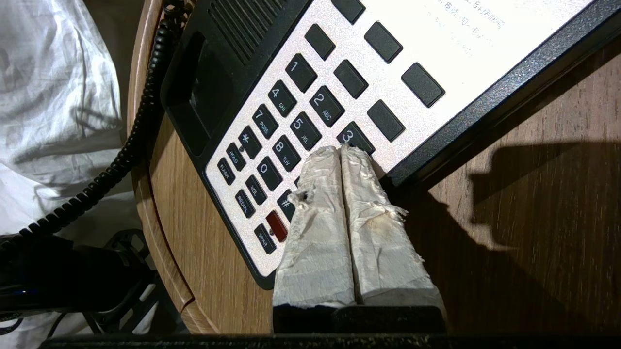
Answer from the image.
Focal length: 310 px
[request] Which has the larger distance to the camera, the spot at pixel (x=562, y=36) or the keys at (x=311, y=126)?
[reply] the keys at (x=311, y=126)
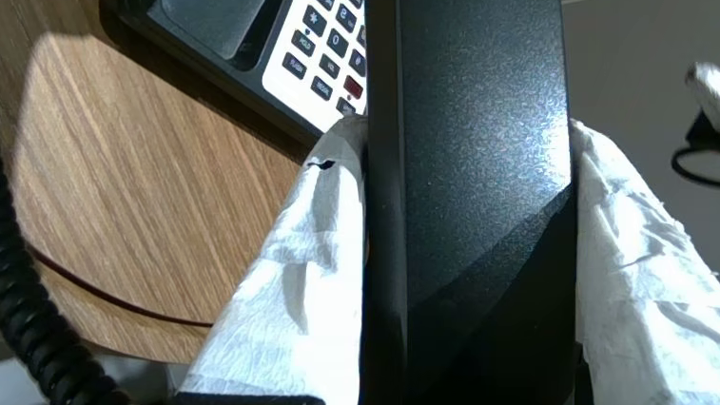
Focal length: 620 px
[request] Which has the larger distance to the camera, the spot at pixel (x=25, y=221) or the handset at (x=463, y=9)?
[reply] the spot at pixel (x=25, y=221)
